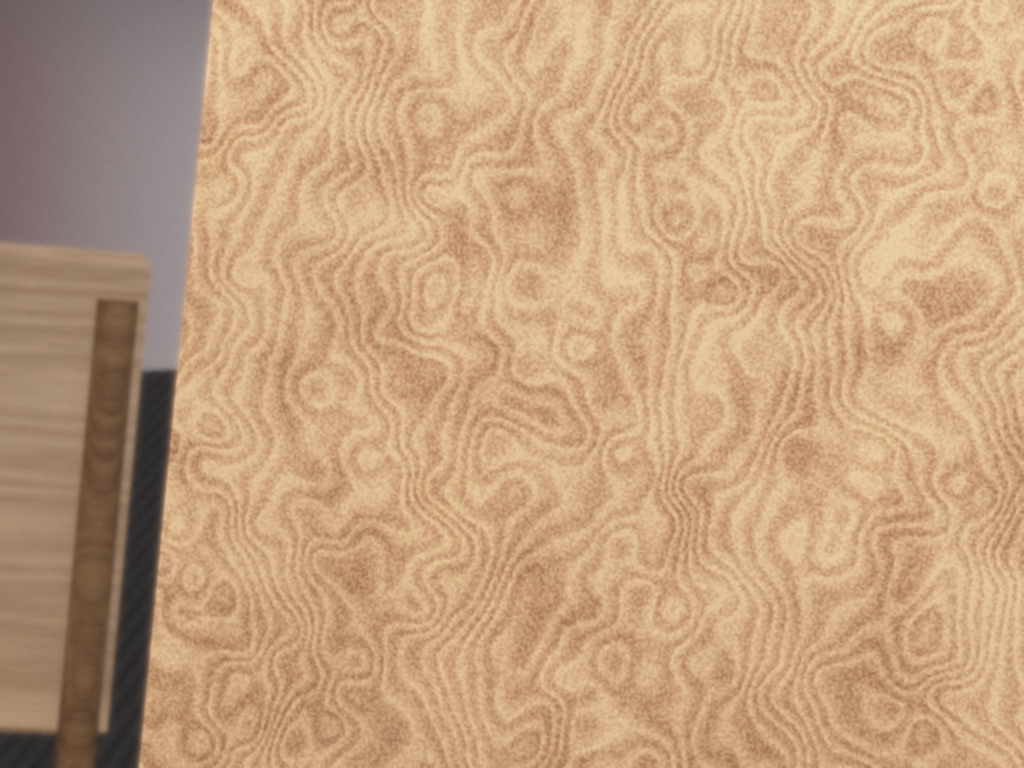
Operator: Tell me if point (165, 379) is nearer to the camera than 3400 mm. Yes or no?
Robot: No
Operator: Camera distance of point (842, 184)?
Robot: About 626 mm.
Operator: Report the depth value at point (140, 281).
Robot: Depth: 2281 mm.
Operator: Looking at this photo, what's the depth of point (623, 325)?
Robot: Its depth is about 640 mm.
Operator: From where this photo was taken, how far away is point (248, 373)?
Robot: Point (248, 373) sits about 661 mm away.
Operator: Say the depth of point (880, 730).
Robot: I'd say 639 mm.
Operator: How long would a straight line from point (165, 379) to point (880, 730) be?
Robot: approx 5755 mm
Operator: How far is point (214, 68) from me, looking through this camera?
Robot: 654 mm, roughly.
